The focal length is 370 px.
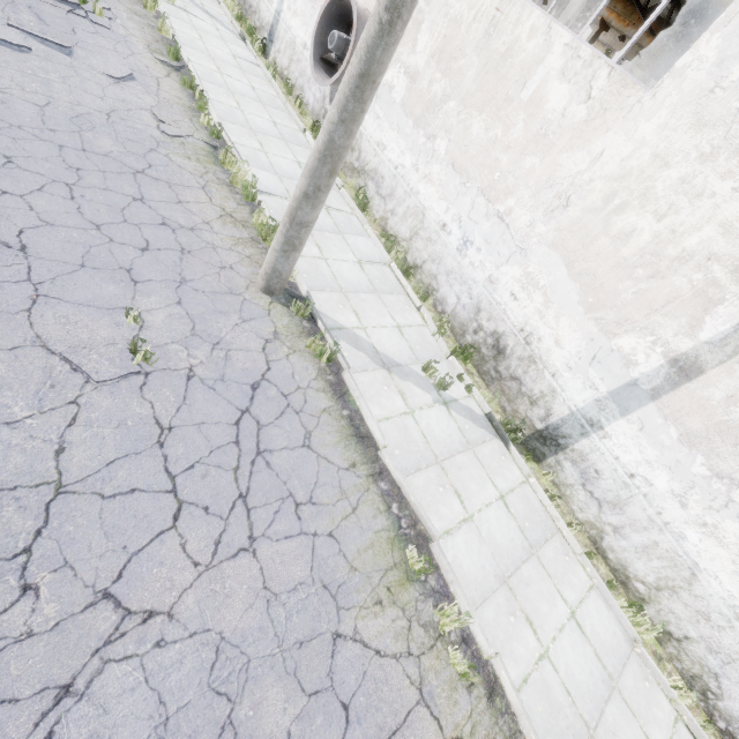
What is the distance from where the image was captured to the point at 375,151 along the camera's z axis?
10.5 meters

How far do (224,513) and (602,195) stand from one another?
778cm

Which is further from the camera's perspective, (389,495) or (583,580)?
(583,580)

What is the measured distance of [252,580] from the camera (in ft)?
13.0

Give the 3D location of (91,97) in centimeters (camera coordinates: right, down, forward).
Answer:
(-555, -543, 738)

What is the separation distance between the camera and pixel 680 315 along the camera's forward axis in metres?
5.89

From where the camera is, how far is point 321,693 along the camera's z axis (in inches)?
146

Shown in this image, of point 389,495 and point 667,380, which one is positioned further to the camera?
point 667,380

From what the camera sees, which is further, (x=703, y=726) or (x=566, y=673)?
(x=703, y=726)

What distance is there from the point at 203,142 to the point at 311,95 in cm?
588

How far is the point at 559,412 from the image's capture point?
7.45m

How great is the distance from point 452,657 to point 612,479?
445cm

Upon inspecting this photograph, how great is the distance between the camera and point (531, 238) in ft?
24.6

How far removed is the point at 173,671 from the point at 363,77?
6.39m

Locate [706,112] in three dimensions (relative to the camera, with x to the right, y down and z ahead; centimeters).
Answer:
(495, -378, 544)

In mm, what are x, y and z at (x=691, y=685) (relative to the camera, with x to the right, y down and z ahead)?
(5473, 5375, 6289)

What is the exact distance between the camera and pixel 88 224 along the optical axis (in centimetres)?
557

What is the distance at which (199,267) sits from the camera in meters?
6.21

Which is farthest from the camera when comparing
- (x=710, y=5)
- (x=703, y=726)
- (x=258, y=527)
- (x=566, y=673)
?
(x=710, y=5)

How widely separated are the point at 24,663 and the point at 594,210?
9251 millimetres

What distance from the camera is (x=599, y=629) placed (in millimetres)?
6027

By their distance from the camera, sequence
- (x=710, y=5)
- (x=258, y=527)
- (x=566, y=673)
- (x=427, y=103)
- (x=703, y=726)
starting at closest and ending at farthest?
(x=258, y=527) < (x=566, y=673) < (x=703, y=726) < (x=427, y=103) < (x=710, y=5)

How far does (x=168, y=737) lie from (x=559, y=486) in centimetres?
722
